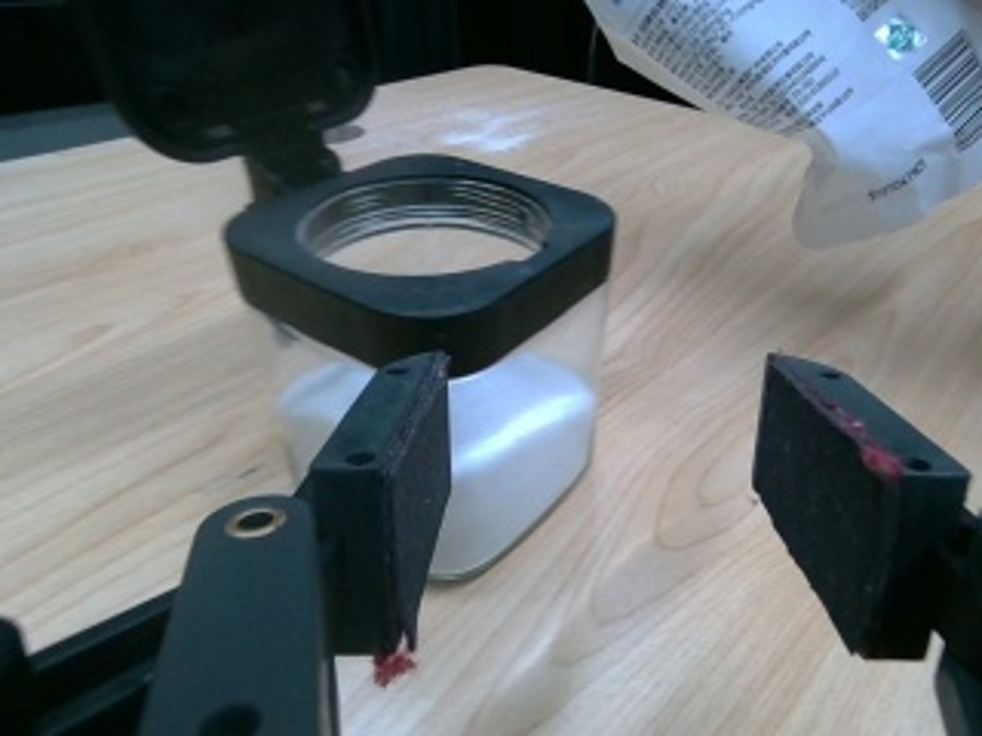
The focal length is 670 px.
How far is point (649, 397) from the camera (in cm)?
23.5
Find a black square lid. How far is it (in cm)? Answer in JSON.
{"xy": [231, 72], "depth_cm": 15.6}
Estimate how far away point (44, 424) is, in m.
0.21
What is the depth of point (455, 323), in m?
0.12
